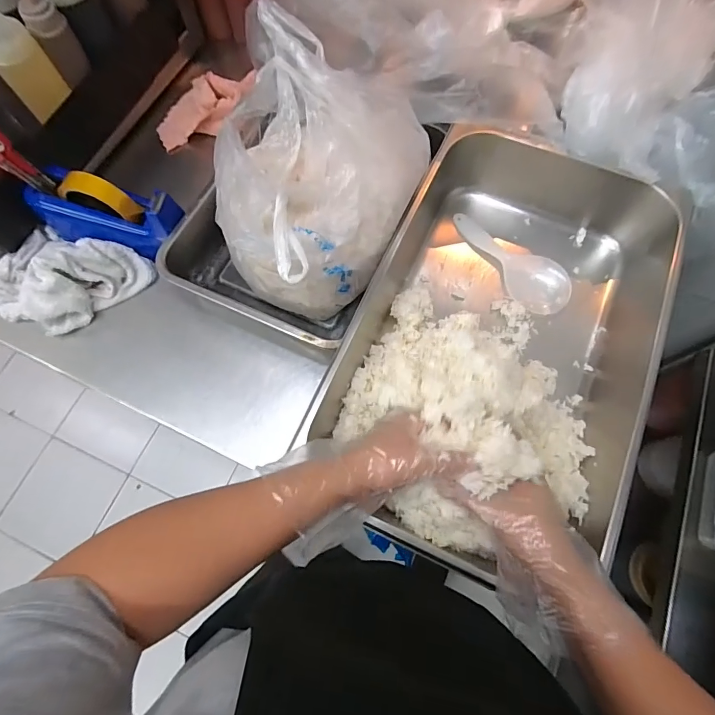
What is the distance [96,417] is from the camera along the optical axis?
4.780 feet

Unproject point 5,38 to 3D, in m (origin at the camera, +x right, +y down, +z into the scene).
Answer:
(-0.419, -0.380, 0.480)

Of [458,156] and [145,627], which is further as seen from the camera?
[458,156]

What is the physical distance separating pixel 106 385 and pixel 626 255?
75.6cm

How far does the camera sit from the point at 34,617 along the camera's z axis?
205 millimetres

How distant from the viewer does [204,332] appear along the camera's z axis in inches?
22.56

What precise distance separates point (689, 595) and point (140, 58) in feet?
4.153

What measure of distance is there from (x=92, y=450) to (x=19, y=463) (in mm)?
289

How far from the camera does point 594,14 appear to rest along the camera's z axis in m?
0.511

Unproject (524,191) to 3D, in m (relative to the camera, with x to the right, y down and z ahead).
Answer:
(0.262, -0.260, 0.633)

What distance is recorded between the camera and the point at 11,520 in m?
1.354

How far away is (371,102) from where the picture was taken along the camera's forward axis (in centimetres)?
49.4

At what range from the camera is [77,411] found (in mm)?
1469

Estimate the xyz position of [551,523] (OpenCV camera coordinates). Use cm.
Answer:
(16.4, 14.0, 34.1)

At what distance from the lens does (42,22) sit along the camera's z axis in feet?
1.662

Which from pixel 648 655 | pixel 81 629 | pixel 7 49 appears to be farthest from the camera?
pixel 7 49

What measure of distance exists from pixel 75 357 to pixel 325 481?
1.565 feet

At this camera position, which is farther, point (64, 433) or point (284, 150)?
point (64, 433)

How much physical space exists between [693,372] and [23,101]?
1335 mm

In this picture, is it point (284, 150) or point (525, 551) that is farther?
point (284, 150)

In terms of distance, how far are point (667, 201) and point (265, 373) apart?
1.843ft

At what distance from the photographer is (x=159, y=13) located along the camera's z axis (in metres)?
0.637

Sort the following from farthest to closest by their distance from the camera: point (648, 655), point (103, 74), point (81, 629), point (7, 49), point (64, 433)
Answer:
point (64, 433), point (103, 74), point (7, 49), point (648, 655), point (81, 629)
